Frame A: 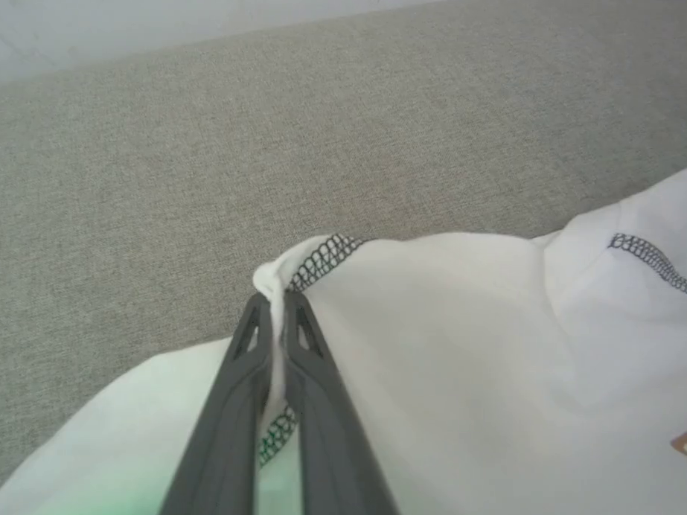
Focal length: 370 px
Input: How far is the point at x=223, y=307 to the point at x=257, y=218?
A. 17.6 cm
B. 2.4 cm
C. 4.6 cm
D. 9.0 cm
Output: C. 4.6 cm
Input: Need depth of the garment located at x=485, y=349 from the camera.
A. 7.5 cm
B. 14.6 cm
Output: B. 14.6 cm
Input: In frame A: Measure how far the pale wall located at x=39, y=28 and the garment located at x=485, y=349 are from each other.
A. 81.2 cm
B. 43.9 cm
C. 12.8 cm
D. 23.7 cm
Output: B. 43.9 cm
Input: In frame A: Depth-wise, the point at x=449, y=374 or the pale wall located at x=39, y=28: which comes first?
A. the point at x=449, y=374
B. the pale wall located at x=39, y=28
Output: A. the point at x=449, y=374
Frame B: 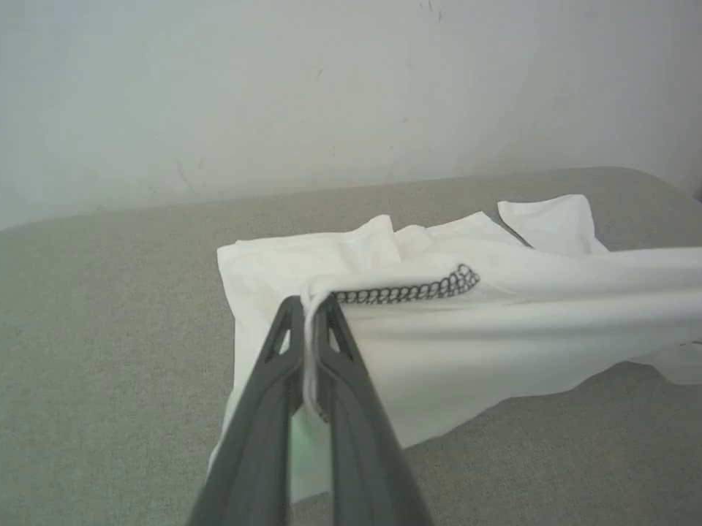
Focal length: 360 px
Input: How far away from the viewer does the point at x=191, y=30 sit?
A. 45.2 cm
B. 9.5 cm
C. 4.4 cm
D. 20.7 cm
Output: A. 45.2 cm
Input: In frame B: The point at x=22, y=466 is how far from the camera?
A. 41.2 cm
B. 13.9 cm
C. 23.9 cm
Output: C. 23.9 cm
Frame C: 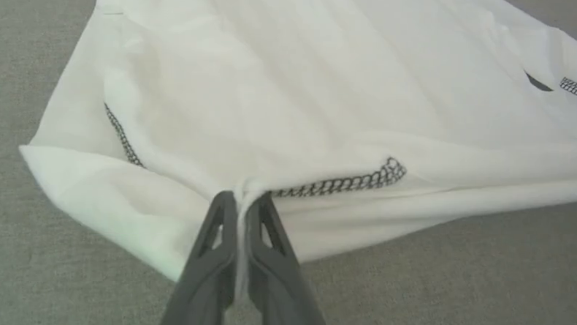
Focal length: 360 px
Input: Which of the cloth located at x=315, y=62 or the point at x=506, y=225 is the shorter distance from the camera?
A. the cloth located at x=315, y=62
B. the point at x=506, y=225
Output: B. the point at x=506, y=225
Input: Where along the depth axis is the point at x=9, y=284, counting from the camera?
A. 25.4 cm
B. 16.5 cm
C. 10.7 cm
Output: B. 16.5 cm
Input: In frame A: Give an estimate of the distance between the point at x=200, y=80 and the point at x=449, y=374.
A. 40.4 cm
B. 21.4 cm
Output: B. 21.4 cm
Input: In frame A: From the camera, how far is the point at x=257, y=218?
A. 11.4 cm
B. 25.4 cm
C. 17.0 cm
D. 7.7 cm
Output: C. 17.0 cm
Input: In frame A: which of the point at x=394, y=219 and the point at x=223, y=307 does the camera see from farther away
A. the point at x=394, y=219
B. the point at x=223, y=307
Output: A. the point at x=394, y=219
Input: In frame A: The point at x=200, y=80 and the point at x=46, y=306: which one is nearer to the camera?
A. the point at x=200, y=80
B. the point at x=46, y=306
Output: B. the point at x=46, y=306
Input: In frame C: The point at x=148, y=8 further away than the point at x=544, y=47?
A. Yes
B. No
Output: B. No
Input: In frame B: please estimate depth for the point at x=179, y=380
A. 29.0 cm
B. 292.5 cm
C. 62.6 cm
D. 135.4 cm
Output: A. 29.0 cm
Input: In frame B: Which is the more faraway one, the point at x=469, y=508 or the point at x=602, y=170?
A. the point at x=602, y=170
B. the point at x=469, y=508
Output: A. the point at x=602, y=170
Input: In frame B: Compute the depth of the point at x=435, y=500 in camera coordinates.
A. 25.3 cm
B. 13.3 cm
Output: A. 25.3 cm
